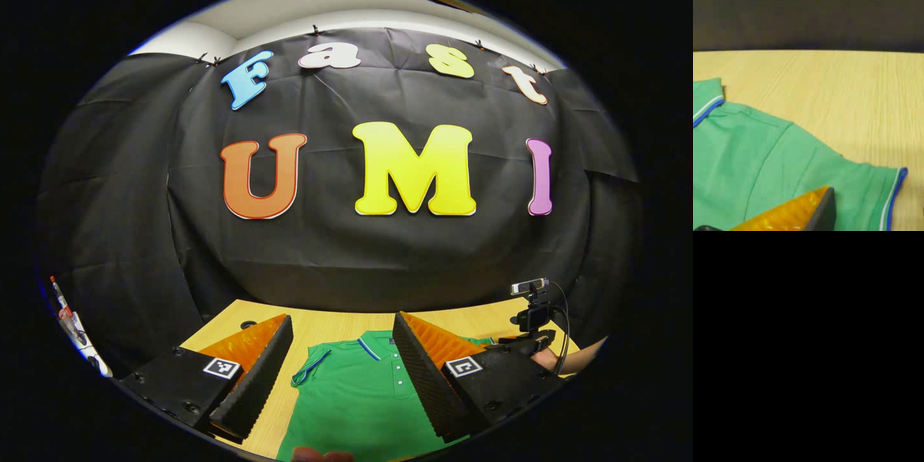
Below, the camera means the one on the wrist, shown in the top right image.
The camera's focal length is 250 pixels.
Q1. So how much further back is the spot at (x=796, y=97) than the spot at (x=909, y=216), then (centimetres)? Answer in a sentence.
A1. Relative to the camera, the spot at (x=796, y=97) is deeper than the spot at (x=909, y=216) by 11.8 cm.

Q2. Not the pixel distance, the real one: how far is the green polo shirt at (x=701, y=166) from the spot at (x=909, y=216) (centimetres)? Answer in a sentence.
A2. The real-world distance between the green polo shirt at (x=701, y=166) and the spot at (x=909, y=216) is approximately 16.9 cm.

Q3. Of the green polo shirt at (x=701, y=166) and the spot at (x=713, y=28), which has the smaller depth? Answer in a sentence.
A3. Between the green polo shirt at (x=701, y=166) and the spot at (x=713, y=28), the lens is nearest to the green polo shirt at (x=701, y=166).

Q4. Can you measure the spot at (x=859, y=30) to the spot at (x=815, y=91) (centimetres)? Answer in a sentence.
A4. The vector from the spot at (x=859, y=30) to the spot at (x=815, y=91) has a length of 12.4 cm.

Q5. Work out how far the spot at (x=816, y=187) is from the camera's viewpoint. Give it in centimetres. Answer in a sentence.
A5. Measured from the camera, the spot at (x=816, y=187) is 16.5 cm away.

